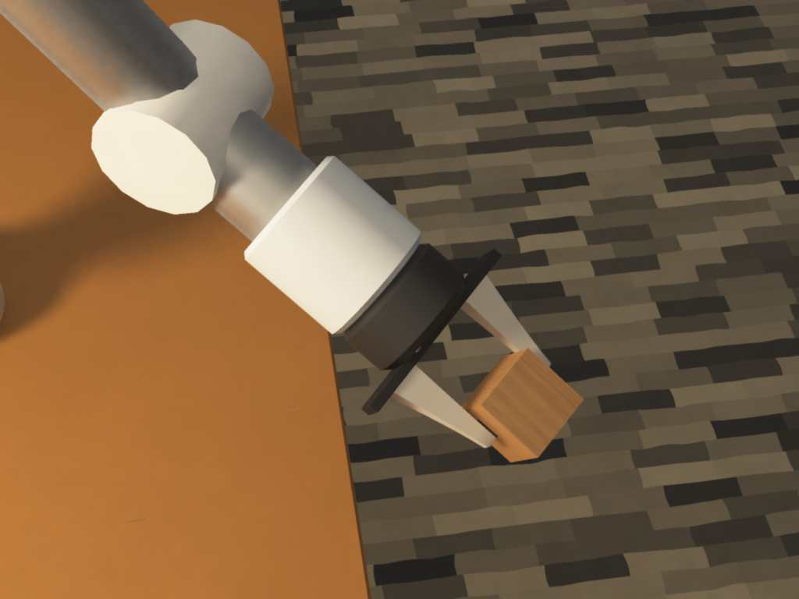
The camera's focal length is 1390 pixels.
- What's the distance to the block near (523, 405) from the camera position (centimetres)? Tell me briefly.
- About 73.8 cm.
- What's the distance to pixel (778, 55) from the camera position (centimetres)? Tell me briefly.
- About 228.3 cm.
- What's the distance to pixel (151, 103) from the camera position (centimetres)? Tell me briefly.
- About 69.2 cm.
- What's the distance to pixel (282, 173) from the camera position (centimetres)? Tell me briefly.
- About 71.7 cm.
